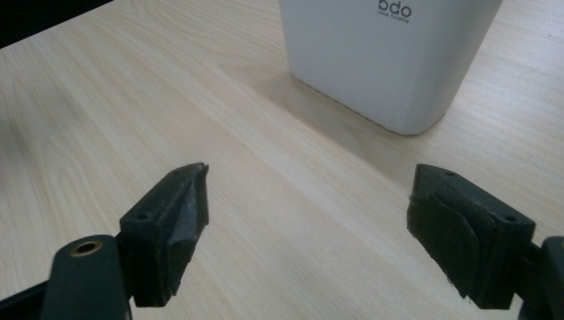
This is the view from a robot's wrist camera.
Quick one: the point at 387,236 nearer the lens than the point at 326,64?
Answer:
yes
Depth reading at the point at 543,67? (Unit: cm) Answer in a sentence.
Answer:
The point at 543,67 lies at roughly 25.4 cm from the camera.
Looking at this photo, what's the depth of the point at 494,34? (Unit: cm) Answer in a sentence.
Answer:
Measured from the camera, the point at 494,34 is 28.9 cm away.
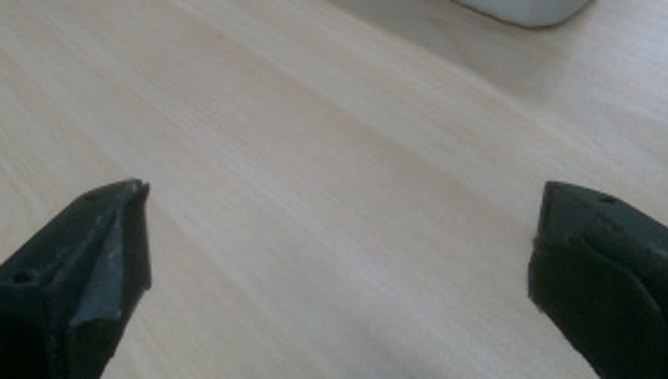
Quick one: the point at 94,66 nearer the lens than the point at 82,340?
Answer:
no
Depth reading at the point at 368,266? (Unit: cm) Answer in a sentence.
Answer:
The point at 368,266 lies at roughly 17.0 cm from the camera.
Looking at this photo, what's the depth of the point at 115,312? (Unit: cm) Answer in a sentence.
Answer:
Measured from the camera, the point at 115,312 is 7.9 cm away.
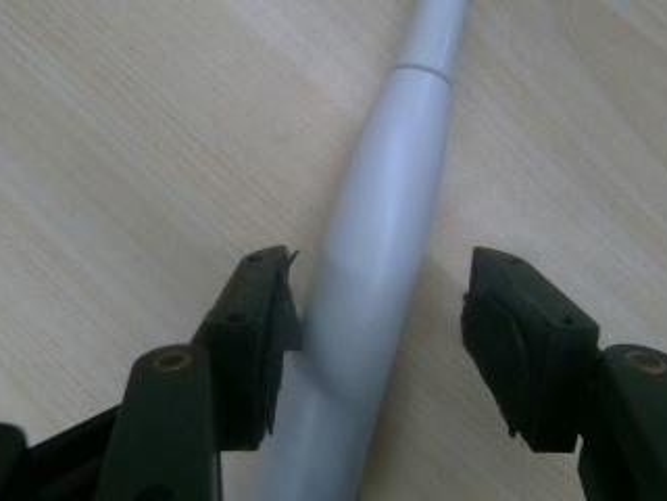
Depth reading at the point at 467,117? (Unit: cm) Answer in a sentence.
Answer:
The point at 467,117 lies at roughly 12.8 cm from the camera.
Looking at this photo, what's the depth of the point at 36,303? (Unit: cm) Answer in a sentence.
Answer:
Measured from the camera, the point at 36,303 is 12.9 cm away.
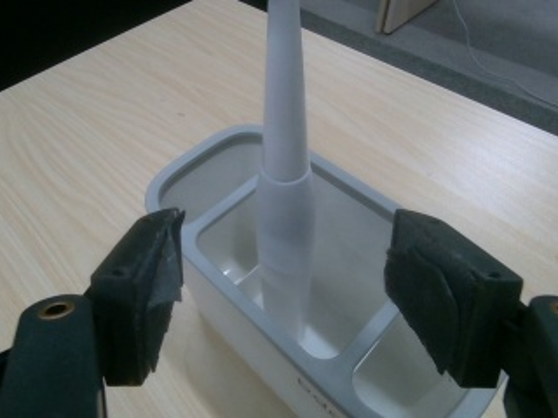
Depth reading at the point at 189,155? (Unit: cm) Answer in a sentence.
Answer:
The point at 189,155 lies at roughly 17.9 cm from the camera.
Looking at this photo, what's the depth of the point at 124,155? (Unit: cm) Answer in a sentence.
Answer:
Measured from the camera, the point at 124,155 is 32.9 cm away.
